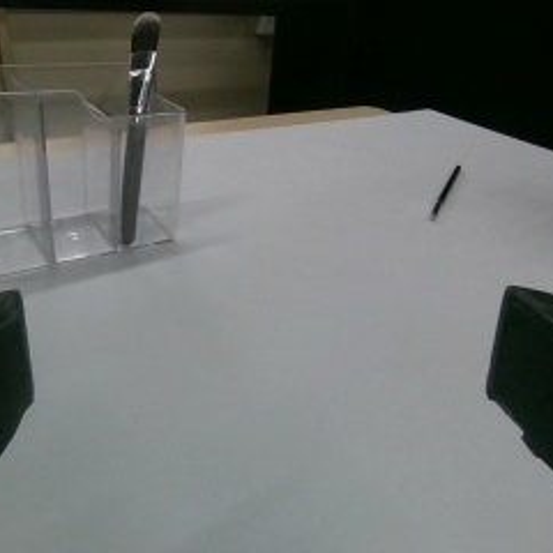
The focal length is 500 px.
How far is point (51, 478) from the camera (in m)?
0.179
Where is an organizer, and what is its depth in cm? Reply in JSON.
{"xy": [31, 120], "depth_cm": 23.9}
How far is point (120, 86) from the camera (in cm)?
31.5
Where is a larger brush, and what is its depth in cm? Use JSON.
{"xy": [146, 26], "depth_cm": 30.4}
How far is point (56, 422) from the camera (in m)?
0.199
